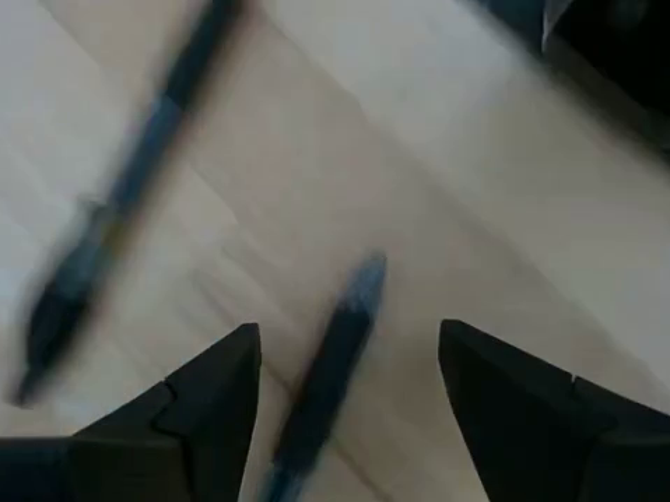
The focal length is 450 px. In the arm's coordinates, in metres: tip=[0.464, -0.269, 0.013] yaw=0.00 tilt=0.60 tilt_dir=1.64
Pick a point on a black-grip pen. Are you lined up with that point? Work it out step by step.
Black-grip pen: at (330, 367)
Where the gripper would land if lowered straight down: (347, 335)
Offset right in the picture ≈ -0.005 m
Offset up in the picture ≈ -0.008 m
Picture right, in the arm's axes = (cos(yaw), sin(yaw)) = (cos(0.00), sin(0.00)) = (1.000, 0.000)
Picture up, in the arm's axes = (-sin(yaw), cos(yaw)) = (0.000, 1.000)
Move = offset right * picture right + offset up * picture up = -0.005 * (1.000, 0.000) + (-0.008) * (0.000, 1.000) = (-0.005, -0.008) m
Goal = tip + move = (0.464, -0.269) + (-0.005, -0.008) = (0.459, -0.277) m
Distance to move = sqrt((-0.005)^2 + (-0.008)^2) = 0.009 m
Lined up (within 0.02 m)? 0.009 < 0.02, so yes
